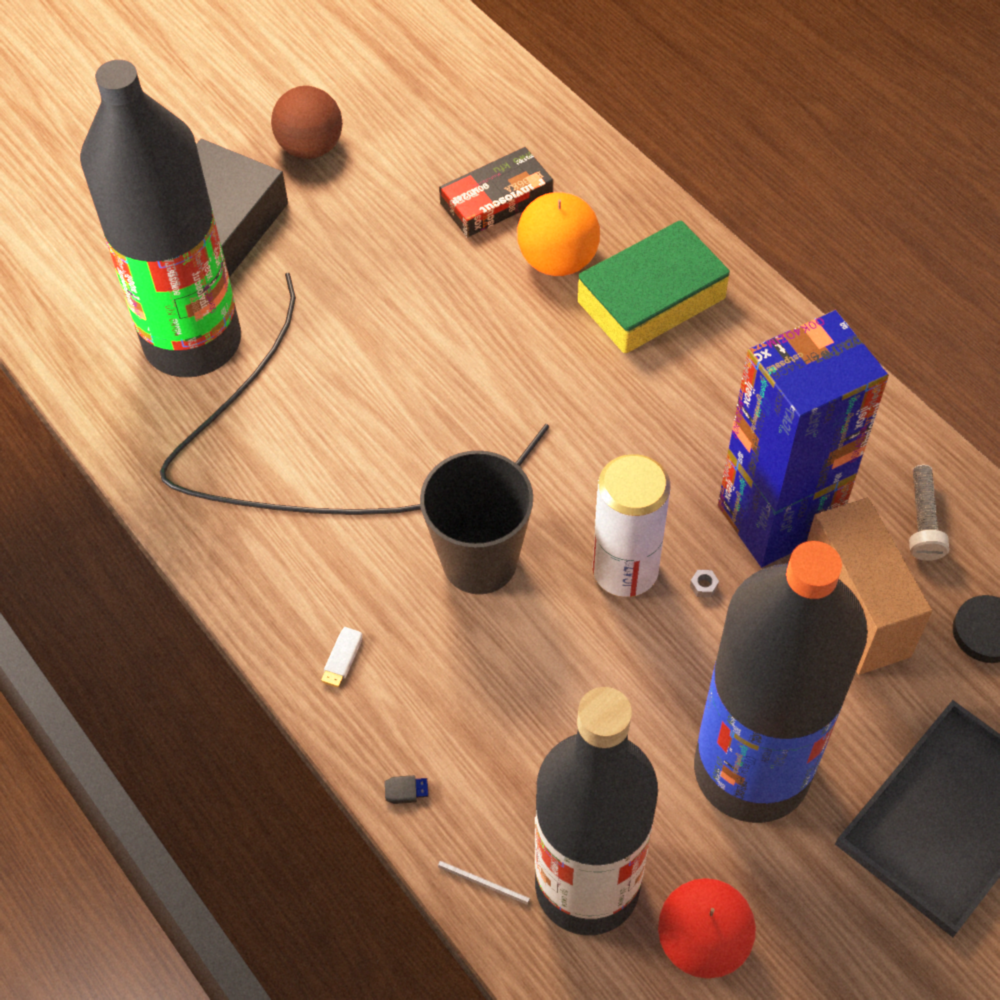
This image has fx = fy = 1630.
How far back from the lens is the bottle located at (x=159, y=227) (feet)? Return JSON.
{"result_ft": 4.1}
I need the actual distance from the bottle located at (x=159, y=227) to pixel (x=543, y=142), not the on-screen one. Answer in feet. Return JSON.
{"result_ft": 1.5}
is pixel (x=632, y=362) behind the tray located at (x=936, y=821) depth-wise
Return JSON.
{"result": true}
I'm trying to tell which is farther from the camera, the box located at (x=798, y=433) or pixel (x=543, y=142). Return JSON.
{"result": "pixel (x=543, y=142)"}
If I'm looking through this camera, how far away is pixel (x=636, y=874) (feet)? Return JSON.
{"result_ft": 3.5}
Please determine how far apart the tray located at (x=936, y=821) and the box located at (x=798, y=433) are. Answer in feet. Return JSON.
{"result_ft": 1.0}
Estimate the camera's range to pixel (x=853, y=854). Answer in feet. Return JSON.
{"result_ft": 3.8}
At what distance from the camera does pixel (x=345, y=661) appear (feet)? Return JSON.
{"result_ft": 4.1}
